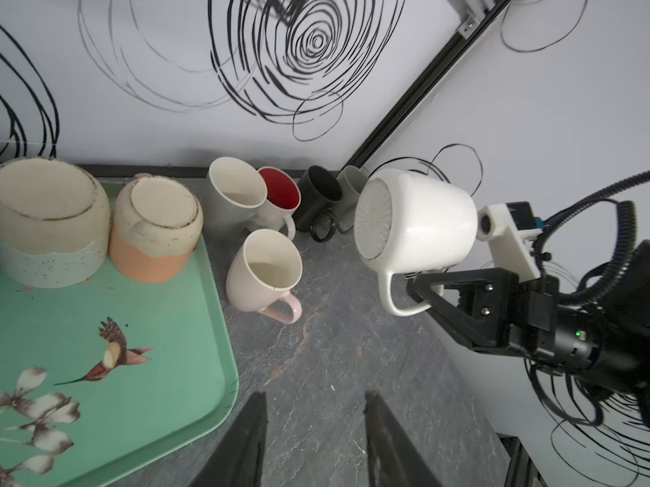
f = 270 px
### Tell me the distance from the viewpoint to the spot at pixel x=192, y=289. Answer in mm.
Approximately 354 millimeters.

### Tell me the distance from the viewpoint to the spot at pixel x=565, y=18. Answer in mm.
Approximately 481 millimeters.

### Tell me the distance from the viewpoint to the spot at pixel x=430, y=297. Answer in mm.
Approximately 260 millimeters.

### Tell me the distance from the viewpoint to the spot at pixel x=370, y=309. Answer in mm.
Approximately 550 millimeters.

### Tell me the distance from the viewpoint to the spot at pixel x=30, y=181. Answer in mm.
Approximately 225 millimeters.

### Tell me the distance from the viewpoint to the spot at pixel x=83, y=156. Answer in mm.
Approximately 371 millimeters.

